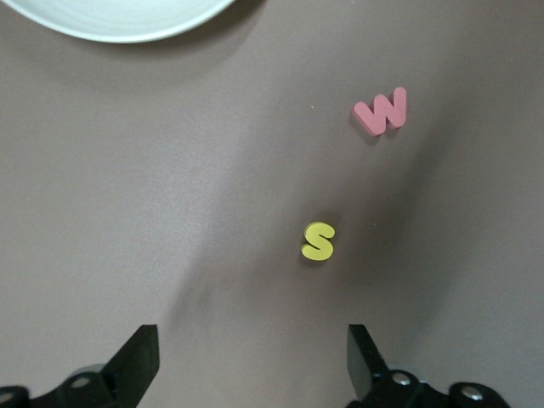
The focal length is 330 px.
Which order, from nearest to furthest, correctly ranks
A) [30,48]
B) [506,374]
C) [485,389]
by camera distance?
[485,389]
[30,48]
[506,374]

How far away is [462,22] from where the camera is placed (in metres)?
0.22

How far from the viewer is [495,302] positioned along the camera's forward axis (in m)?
0.23

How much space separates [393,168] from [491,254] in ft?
0.30

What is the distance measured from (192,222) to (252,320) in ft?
0.25

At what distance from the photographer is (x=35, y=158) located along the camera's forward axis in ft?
0.69

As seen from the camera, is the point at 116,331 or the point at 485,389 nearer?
the point at 485,389

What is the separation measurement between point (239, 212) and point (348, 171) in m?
0.08

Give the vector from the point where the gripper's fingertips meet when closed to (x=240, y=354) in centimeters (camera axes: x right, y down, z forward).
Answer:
(-1.3, 3.7, 5.8)

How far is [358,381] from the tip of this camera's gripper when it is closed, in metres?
0.06

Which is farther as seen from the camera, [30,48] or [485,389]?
[30,48]

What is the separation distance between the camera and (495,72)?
8.72 inches

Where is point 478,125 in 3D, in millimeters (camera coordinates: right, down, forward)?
(139, -56, 223)

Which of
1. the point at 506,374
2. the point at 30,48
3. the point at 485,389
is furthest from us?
the point at 506,374

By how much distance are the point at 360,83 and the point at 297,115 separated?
47 millimetres

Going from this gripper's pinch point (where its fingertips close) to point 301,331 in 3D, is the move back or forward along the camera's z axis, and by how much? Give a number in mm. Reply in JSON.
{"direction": "forward", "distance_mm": 59}

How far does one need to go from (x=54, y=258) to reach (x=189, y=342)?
0.341 ft

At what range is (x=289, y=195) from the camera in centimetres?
21.9

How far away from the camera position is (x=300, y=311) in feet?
0.73

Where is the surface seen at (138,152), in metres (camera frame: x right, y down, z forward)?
(-0.088, -0.036, 0.212)

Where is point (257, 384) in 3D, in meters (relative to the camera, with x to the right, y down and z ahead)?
(-0.011, 0.121, 0.224)

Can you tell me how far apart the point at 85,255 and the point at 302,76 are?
0.604 feet

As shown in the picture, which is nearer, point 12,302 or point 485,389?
point 485,389

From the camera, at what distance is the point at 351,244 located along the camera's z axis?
22.2cm

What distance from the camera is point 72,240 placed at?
213 millimetres

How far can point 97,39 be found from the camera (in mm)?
187

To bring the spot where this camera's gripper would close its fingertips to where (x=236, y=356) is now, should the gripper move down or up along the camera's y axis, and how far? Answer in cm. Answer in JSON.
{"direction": "down", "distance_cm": 3.8}
